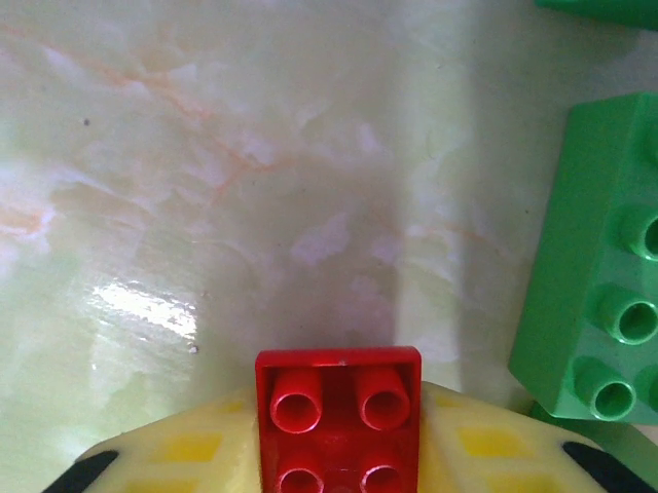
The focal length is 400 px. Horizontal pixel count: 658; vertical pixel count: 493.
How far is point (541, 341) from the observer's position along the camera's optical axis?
0.286ft

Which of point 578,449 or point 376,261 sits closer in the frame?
point 578,449

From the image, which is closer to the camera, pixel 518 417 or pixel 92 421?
pixel 518 417

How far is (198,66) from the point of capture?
0.08 m

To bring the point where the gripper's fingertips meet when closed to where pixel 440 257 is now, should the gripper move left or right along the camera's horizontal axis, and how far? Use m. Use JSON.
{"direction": "right", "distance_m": 0.023}

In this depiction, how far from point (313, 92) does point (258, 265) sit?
39mm

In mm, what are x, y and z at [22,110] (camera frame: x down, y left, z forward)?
(-28, 63, 81)

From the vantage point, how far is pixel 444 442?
2.60 inches

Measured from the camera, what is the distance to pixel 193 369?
0.09 metres

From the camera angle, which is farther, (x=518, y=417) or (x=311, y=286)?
(x=311, y=286)

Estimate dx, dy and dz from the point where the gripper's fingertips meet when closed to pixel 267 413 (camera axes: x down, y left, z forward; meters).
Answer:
(-0.004, 0.014, -0.015)

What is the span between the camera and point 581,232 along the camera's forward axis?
79mm

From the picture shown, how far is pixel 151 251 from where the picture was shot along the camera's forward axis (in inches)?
3.47

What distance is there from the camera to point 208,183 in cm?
8.6

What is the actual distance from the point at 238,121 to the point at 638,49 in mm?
86

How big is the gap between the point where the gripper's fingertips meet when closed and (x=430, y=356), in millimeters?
25

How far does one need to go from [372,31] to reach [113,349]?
0.09 meters

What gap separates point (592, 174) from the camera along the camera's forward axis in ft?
0.25

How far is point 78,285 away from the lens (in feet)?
0.29

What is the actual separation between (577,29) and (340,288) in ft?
0.24

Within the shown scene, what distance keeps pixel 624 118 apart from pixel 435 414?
64mm

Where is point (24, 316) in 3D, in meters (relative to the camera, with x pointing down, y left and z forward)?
(0.016, 0.070, 0.090)

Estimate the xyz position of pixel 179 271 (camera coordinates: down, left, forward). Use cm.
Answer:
(0.5, 3.4, 8.9)
